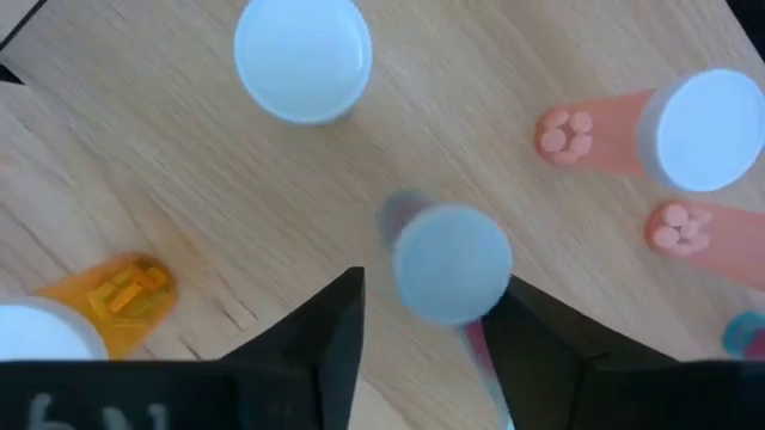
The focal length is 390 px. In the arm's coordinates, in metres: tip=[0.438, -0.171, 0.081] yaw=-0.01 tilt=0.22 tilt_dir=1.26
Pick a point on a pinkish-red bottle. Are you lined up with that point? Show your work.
Pinkish-red bottle: pixel (452, 263)
Spot straight below the gripper: (423, 282)
Error right in the image ≈ 0.002 m
Error up in the image ≈ 0.012 m
Image right, in the arm's axes = (cos(yaw), sin(yaw)) = (cos(-0.01), sin(-0.01)) = (1.000, -0.010)
Image up, in the arm's axes = (-sin(yaw), cos(yaw)) = (0.010, 1.000)
Move = error right × image right + error up × image up = 0.002 × (1.000, -0.010) + 0.012 × (0.010, 1.000) = (0.002, 0.012) m
New position = tip + move = (0.438, -0.171) + (0.002, 0.012) = (0.440, -0.159) m
Length of the move = √(0.002² + 0.012²) = 0.012 m
Lined up (within 0.02 m)? 0.012 < 0.02, so yes
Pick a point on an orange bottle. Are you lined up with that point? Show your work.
Orange bottle: pixel (108, 293)
Spot straight below the gripper: (423, 282)
Error right in the image ≈ -0.119 m
Error up in the image ≈ -0.018 m
Image right, in the arm's axes = (cos(yaw), sin(yaw)) = (cos(-0.01), sin(-0.01)) = (1.000, -0.010)
Image up, in the arm's axes = (-sin(yaw), cos(yaw)) = (0.010, 1.000)
Move = error right × image right + error up × image up = -0.119 × (1.000, -0.010) + (-0.018) × (0.010, 1.000) = (-0.119, -0.017) m
New position = tip + move = (0.438, -0.171) + (-0.119, -0.017) = (0.319, -0.188) m
Length of the move = √((-0.119)² + (-0.017)²) = 0.120 m
Lined up (within 0.02 m)? 0.120 ≥ 0.02, so no
